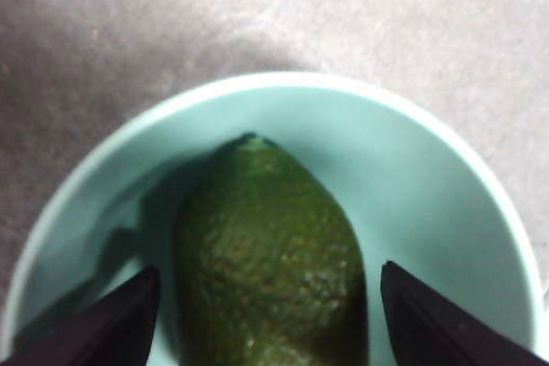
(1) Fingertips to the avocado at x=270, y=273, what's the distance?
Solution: Roughly 0.9 inches.
